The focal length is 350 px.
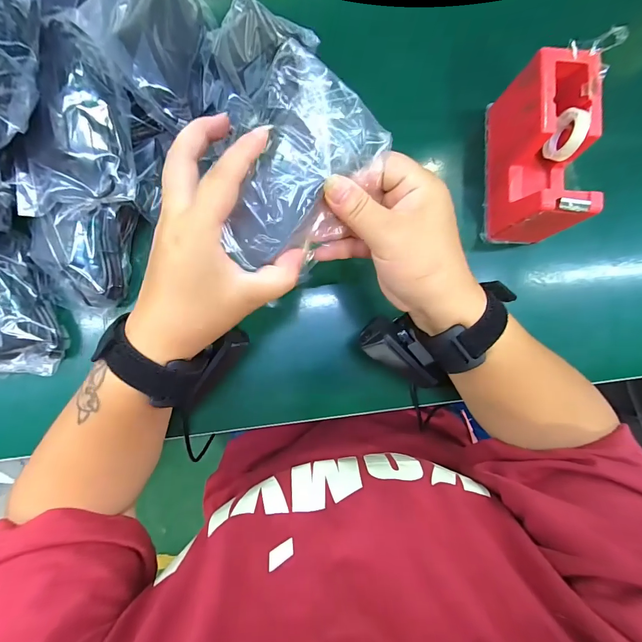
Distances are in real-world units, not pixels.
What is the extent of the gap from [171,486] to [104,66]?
0.980 metres

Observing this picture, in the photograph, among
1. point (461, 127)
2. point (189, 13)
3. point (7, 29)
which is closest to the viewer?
point (7, 29)

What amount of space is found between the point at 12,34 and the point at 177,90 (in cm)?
9.9

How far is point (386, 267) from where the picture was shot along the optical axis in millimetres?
217

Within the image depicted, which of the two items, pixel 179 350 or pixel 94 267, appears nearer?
pixel 179 350

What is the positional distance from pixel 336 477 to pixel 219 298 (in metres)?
0.166

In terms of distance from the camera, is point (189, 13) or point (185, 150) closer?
point (185, 150)

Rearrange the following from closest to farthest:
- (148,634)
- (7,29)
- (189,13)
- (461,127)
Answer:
(148,634) < (7,29) < (189,13) < (461,127)

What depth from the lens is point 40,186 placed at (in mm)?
269

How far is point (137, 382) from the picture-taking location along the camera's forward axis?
0.214 meters

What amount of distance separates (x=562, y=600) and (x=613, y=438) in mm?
144

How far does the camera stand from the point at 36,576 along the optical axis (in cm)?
19.7

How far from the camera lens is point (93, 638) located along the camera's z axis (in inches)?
7.11

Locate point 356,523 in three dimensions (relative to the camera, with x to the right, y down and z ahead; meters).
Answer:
(0.023, 0.131, 0.230)

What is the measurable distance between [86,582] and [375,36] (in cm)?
49.4

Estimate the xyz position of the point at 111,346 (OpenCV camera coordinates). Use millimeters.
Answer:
(-124, 15, 209)

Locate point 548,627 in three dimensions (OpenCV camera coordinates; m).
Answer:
(0.100, 0.135, 0.155)

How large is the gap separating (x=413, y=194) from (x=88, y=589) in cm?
29.3

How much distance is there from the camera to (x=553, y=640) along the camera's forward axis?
15.0 centimetres

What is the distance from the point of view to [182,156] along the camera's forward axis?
0.200 meters

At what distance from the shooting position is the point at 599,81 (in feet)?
0.878

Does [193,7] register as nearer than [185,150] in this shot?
No

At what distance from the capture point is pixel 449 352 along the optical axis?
0.765 ft
